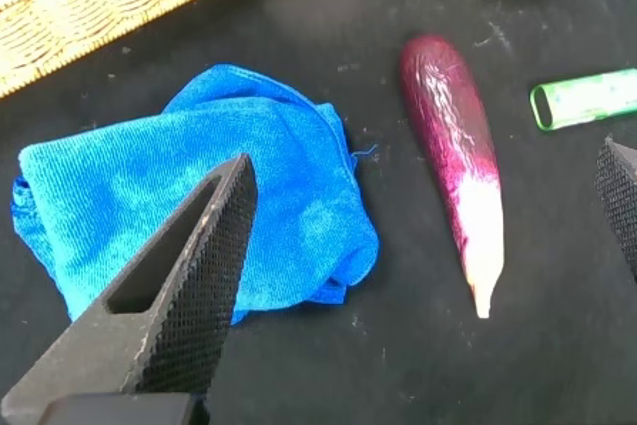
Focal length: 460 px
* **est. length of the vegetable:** 149 mm
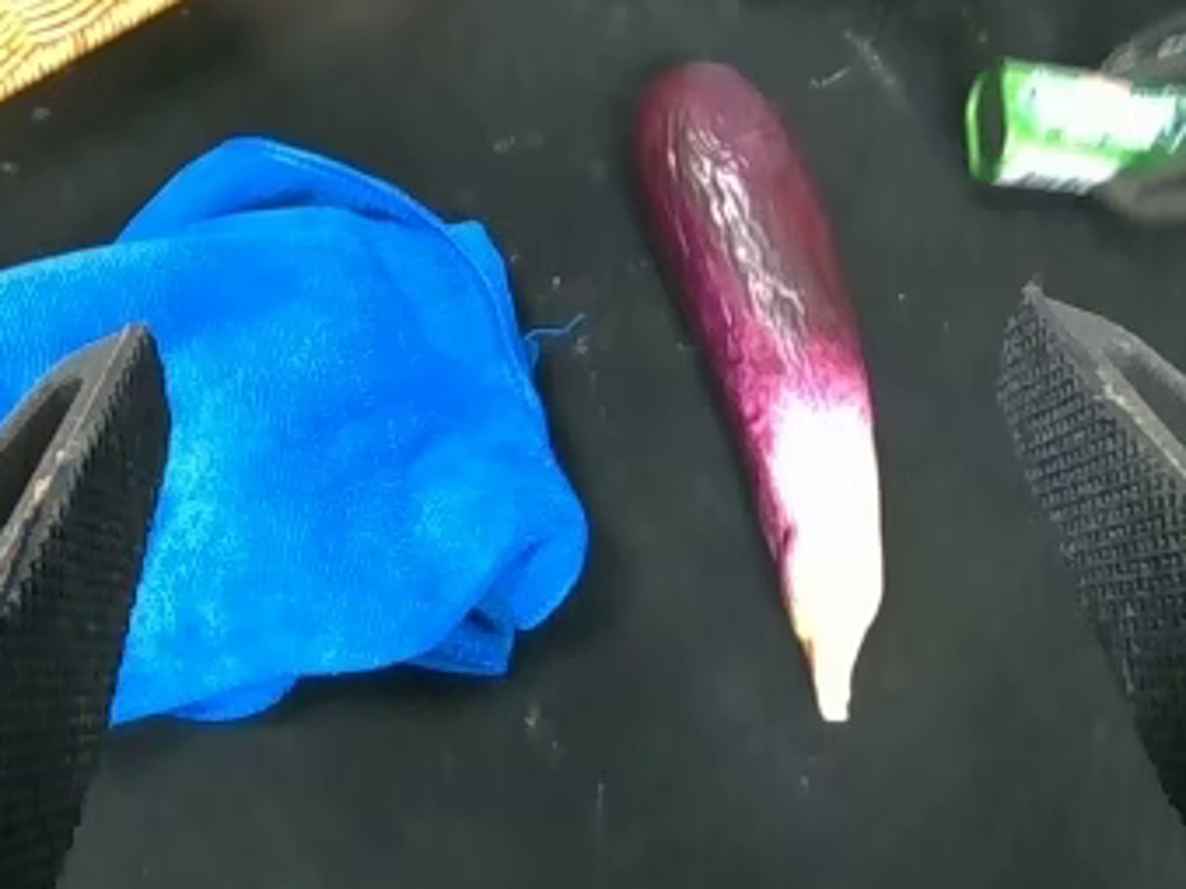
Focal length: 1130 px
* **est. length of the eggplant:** 150 mm
